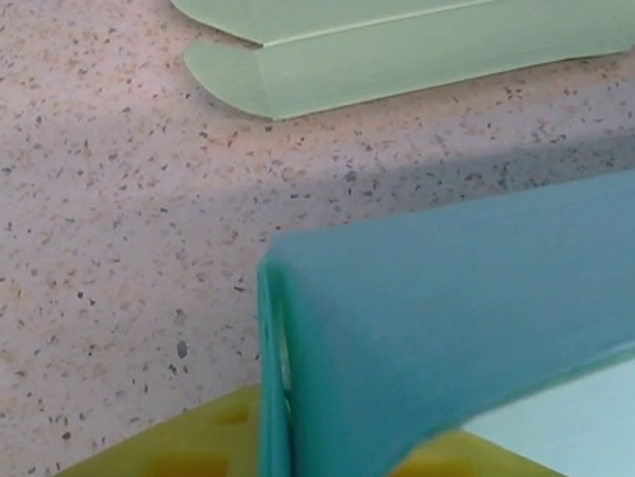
the point at (x=168, y=218) camera range	0.22 m
the point at (x=154, y=366) range from camera	0.19 m
the point at (x=488, y=14) vs the point at (x=47, y=336) depth delta	0.05 m
camera-to-point at (x=319, y=94) distance	0.23 m
d(the point at (x=488, y=14), the point at (x=455, y=190))	0.09 m
the point at (x=66, y=341) range from camera	0.20 m
